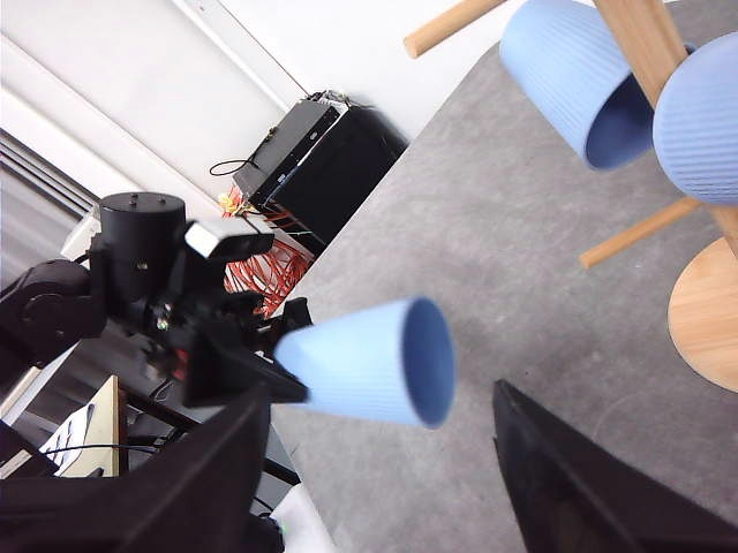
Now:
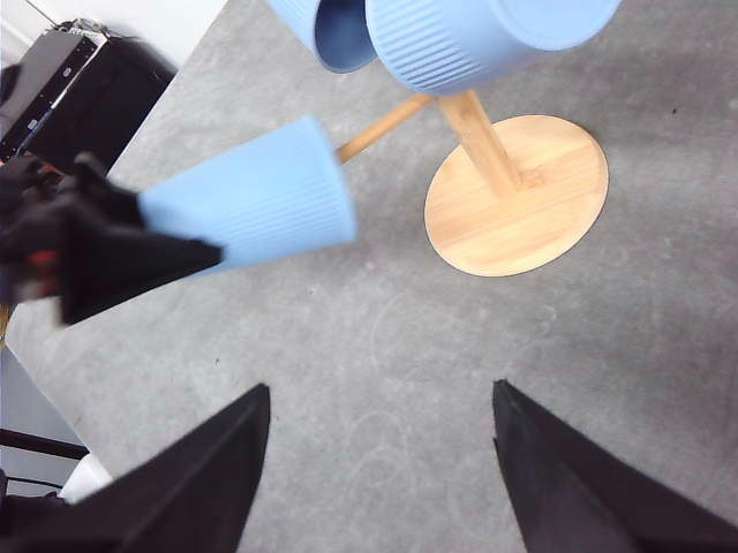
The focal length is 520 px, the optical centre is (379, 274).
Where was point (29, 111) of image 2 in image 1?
[281, 167]
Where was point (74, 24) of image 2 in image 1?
[323, 95]
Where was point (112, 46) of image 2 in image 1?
[351, 114]
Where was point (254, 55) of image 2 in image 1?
[484, 131]
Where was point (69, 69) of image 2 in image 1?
[315, 134]
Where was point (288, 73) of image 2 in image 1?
[519, 149]
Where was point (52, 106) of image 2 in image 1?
[298, 164]
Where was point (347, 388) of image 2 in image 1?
hidden
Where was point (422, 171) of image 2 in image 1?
[667, 262]
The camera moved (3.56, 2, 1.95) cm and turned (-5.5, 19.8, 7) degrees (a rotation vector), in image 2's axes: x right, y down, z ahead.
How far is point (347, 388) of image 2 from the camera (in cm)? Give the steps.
Match in image 1: hidden, so can't triangulate
Depth by eye ≈ 43.3 cm
